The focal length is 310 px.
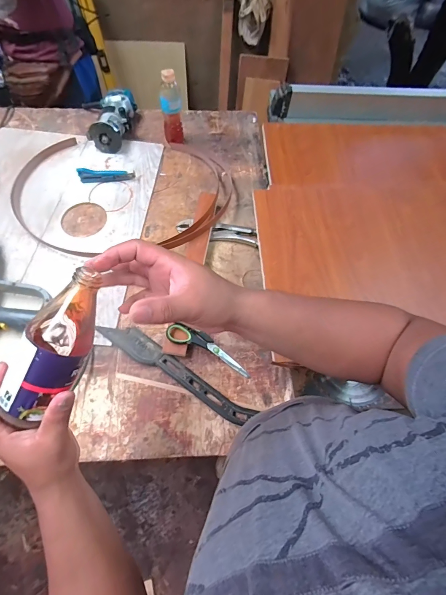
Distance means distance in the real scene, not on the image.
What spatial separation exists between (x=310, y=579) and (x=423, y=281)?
0.617m

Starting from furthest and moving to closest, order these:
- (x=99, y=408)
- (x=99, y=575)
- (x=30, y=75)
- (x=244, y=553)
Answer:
1. (x=30, y=75)
2. (x=99, y=408)
3. (x=99, y=575)
4. (x=244, y=553)

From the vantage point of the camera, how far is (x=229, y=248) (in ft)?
2.491

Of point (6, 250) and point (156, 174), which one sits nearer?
point (6, 250)

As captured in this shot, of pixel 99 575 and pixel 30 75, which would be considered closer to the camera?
pixel 99 575

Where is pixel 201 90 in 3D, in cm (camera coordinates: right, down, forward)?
(-12.6, -123.1, 181.7)

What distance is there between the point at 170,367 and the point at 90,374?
159mm

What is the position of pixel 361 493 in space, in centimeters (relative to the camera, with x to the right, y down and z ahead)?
(9.7, 13.8, 21.6)

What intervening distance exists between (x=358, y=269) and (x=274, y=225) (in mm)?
207

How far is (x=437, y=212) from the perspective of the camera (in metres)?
0.724

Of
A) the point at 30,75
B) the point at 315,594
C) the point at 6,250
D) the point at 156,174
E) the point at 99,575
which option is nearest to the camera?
the point at 315,594

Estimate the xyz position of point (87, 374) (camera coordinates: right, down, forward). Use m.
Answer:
(-0.270, 0.153, 0.609)

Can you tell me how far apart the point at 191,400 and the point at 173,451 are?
93 millimetres

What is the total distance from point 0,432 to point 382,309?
1.414ft

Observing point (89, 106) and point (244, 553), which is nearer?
point (244, 553)

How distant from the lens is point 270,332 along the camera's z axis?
0.333 m

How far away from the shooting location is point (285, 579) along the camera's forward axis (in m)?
0.201

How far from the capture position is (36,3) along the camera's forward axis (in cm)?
98.8

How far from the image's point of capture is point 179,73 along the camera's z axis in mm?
1730

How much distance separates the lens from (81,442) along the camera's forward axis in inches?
21.87

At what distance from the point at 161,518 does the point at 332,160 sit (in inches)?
55.95

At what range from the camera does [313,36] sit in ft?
5.242

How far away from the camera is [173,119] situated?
0.854 meters
